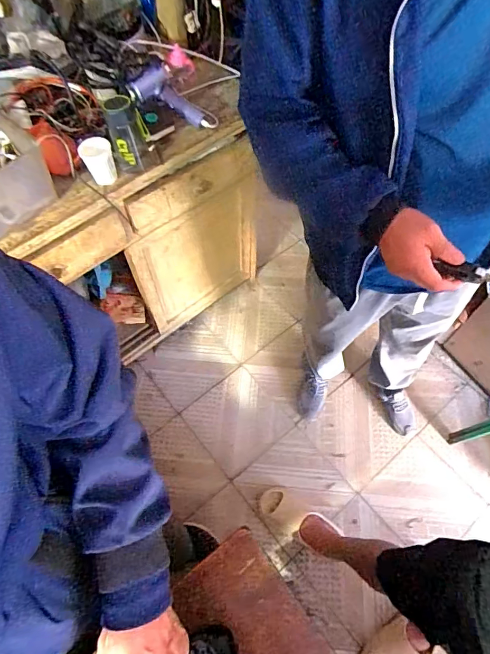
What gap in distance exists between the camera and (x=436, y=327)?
1073mm

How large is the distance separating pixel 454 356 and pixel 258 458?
840mm

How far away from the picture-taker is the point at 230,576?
1.971 feet

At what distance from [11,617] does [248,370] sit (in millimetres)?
1296

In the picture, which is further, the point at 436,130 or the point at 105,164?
the point at 105,164

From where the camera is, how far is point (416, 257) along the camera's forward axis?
574 millimetres

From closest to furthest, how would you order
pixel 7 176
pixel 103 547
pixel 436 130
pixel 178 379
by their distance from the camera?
pixel 103 547 < pixel 436 130 < pixel 7 176 < pixel 178 379

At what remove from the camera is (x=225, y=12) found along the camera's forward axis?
3.868 ft

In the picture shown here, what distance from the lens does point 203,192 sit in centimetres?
117.6

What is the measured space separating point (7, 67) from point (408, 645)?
185.0 centimetres

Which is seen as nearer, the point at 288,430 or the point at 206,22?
the point at 206,22

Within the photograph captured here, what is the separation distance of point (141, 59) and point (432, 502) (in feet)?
5.405

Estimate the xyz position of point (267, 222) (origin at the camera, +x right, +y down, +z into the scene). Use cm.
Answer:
(10.3, -48.3, 193.3)

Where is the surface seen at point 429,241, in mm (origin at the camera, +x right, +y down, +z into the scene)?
(250, -115, 568)

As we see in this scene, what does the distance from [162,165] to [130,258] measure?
12.25 inches

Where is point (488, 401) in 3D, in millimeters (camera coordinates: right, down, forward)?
(925, 284, 1594)

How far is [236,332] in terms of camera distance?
1.758 metres

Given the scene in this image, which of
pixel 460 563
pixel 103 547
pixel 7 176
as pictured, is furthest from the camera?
pixel 7 176

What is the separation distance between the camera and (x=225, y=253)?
1549 mm

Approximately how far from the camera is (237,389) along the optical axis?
1.648 metres

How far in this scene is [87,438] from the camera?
424 mm

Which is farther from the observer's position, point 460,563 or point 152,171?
point 152,171

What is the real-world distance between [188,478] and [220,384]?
14.73 inches
